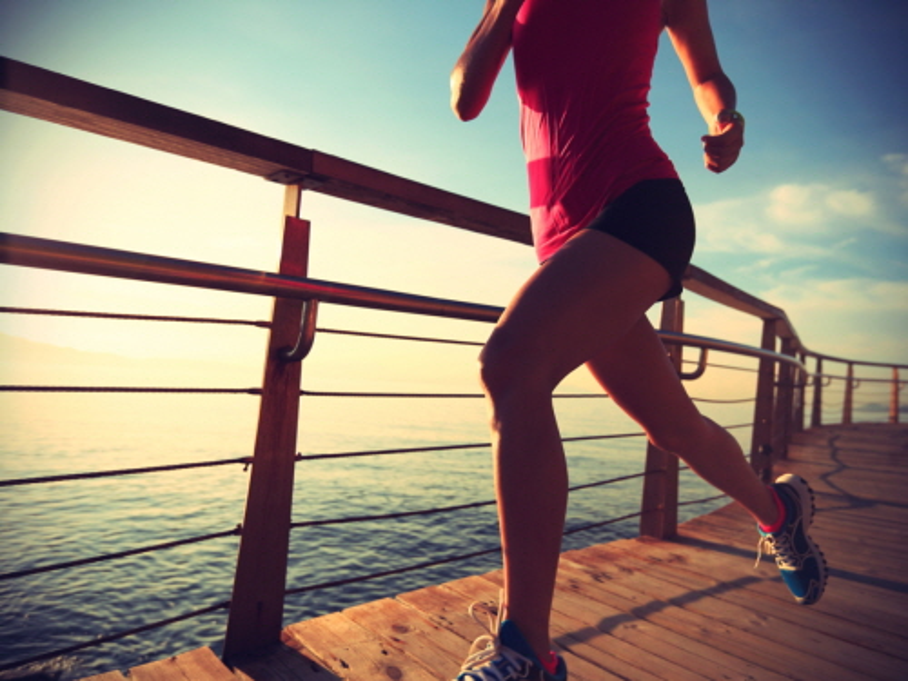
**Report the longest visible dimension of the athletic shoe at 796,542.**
0.27 metres

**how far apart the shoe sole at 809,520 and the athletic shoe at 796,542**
0.08 metres

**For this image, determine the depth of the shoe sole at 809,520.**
1.46 metres

